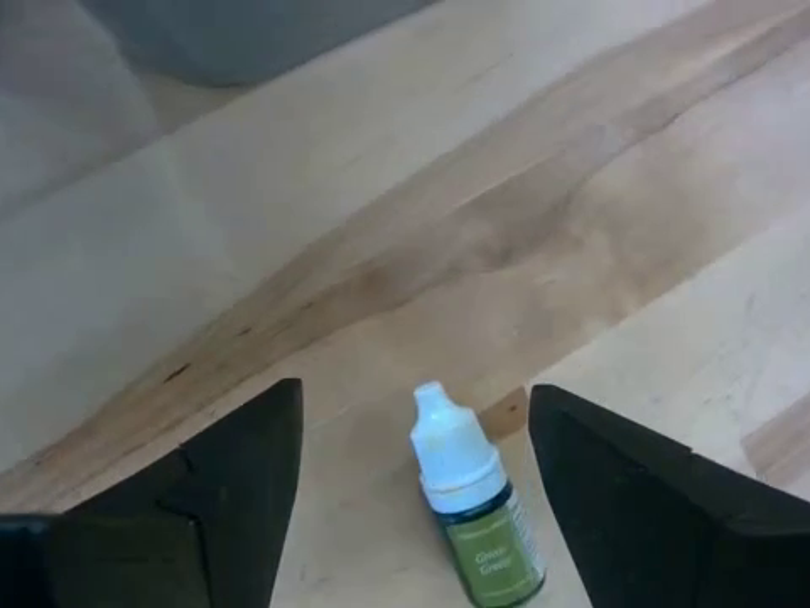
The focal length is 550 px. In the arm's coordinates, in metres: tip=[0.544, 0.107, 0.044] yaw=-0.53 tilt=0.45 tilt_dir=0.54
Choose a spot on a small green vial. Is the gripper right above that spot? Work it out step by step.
Small green vial: at (475, 505)
Where the gripper would land: (398, 395)
Gap right in the image ≈ 0.011 m
Gap up in the image ≈ -0.021 m
Image right, in the arm's axes = (cos(yaw), sin(yaw)) = (cos(-0.53), sin(-0.53)) = (0.863, -0.506)
Image up, in the arm's axes = (-sin(yaw), cos(yaw)) = (0.506, 0.863)
Move = gap right × image right + gap up × image up = 0.011 × (0.863, -0.506) + (-0.021) × (0.506, 0.863) = (-0.001, -0.024) m
Goal = tip + move = (0.544, 0.107) + (-0.001, -0.024) = (0.543, 0.083) m
Distance to move = √((-0.001)² + (-0.024)²) = 0.024 m
Lined up (within 0.02 m)? 0.024 ≥ 0.02, so no
